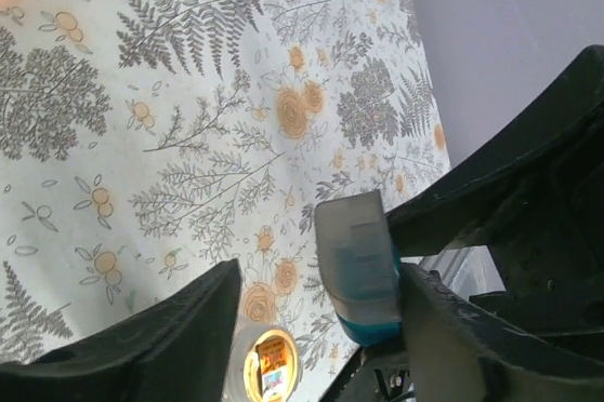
Side of the amber bottle at pixel column 263, row 366 with respect to the end effector: left or right? -> left
